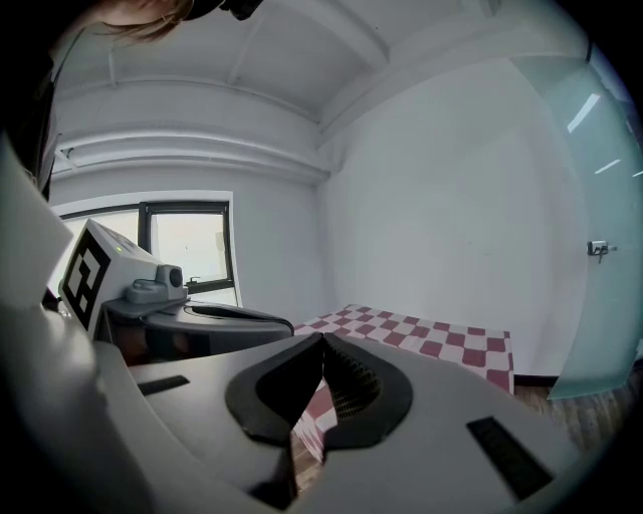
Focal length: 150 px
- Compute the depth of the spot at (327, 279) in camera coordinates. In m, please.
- about 1.921 meters
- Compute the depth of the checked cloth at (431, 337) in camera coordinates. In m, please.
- about 0.447 meters
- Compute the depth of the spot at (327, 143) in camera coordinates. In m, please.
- about 1.678 meters
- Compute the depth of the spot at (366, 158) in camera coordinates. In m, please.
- about 1.304 meters
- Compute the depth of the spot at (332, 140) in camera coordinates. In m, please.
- about 1.612 meters
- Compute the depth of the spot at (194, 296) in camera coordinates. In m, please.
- about 1.264 meters
